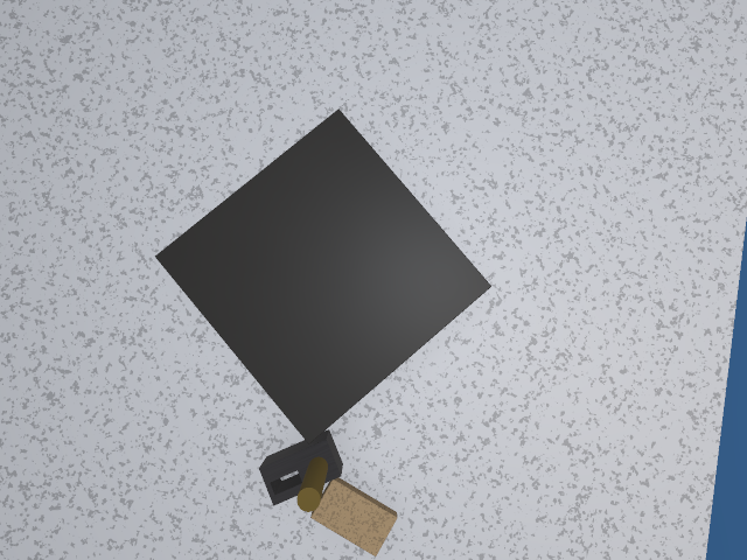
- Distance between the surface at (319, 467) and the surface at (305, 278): 183 mm
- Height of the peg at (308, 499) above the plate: 63 mm
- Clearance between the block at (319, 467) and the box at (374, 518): 6 mm
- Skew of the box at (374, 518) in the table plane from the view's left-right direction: 30 deg
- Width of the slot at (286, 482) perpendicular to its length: 14 mm
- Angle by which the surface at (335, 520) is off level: 0 deg
